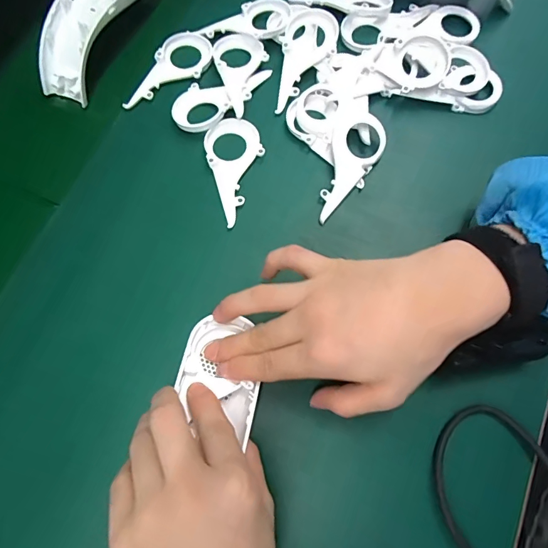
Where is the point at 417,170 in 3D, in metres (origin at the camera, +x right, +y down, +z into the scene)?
(0.119, -0.085, 0.329)

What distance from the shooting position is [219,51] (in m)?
0.36

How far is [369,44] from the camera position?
1.167 feet

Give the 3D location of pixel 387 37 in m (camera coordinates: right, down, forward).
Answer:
(0.100, -0.208, 0.352)

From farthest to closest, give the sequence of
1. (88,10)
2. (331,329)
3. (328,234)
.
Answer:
(88,10) → (328,234) → (331,329)

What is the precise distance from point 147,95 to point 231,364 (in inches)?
9.62

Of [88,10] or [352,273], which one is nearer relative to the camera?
[352,273]

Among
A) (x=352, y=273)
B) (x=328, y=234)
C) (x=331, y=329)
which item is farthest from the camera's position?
(x=328, y=234)

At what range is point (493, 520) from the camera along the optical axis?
0.850 ft

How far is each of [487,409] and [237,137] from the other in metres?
0.28

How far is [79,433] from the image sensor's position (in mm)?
323

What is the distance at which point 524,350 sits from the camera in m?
0.26

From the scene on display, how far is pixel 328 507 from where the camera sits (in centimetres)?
25.8

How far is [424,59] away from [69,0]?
309mm

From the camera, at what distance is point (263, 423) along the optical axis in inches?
10.62

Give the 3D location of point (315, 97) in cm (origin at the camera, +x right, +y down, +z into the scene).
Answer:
(3.5, -15.2, 34.3)

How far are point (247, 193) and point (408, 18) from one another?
22.8cm

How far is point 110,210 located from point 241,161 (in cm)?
11.7

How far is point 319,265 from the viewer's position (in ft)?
0.81

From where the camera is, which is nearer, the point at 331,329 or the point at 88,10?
the point at 331,329

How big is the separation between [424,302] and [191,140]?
231 millimetres

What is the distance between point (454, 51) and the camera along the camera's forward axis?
1.109ft

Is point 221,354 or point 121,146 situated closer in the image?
point 221,354
